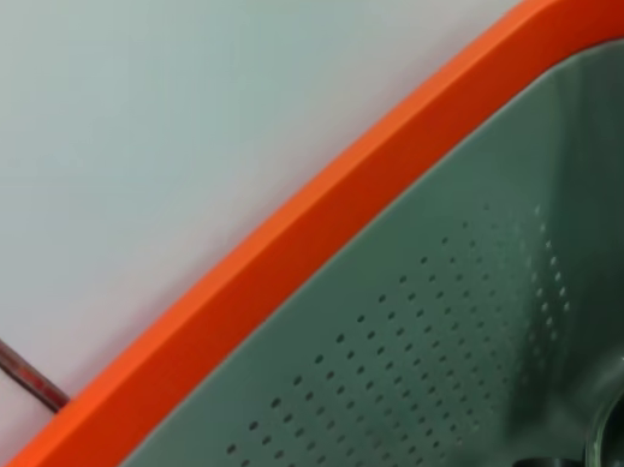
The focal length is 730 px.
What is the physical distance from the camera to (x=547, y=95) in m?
0.25

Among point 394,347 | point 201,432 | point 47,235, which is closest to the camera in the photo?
point 47,235

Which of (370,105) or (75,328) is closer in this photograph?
(75,328)

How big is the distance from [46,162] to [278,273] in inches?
2.84

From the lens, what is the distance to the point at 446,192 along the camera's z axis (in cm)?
24.6

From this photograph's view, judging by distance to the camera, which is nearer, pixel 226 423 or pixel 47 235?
pixel 47 235

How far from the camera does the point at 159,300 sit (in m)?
0.22

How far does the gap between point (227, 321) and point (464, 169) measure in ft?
0.31

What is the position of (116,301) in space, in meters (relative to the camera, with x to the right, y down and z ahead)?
(-0.057, 0.020, 0.211)

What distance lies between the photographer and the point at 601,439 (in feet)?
0.82

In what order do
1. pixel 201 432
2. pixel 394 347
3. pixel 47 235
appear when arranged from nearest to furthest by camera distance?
pixel 47 235, pixel 201 432, pixel 394 347

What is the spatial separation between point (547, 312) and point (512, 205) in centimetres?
6.4

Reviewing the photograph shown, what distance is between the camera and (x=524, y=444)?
1.123 ft

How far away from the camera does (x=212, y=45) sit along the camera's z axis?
0.646 ft

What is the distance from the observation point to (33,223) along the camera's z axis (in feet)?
0.62

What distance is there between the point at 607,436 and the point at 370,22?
16.1 centimetres

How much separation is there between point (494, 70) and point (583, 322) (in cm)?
13.9

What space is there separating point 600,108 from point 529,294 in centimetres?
8.0

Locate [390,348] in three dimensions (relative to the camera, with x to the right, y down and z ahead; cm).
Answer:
(2.8, 4.1, 26.3)

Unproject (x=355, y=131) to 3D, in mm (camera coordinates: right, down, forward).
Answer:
(14, -33, 238)

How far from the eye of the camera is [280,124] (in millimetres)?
220

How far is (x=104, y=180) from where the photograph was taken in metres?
0.20

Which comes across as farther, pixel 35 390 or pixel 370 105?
pixel 370 105
